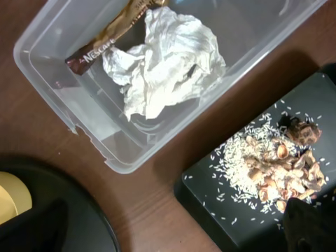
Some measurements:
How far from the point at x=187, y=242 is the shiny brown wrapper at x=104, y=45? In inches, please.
12.7 inches
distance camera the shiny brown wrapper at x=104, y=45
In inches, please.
11.7 inches
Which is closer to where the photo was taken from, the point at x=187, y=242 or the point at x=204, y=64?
the point at x=204, y=64
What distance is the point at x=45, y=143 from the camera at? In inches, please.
14.9 inches
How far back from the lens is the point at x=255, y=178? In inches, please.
12.8 inches
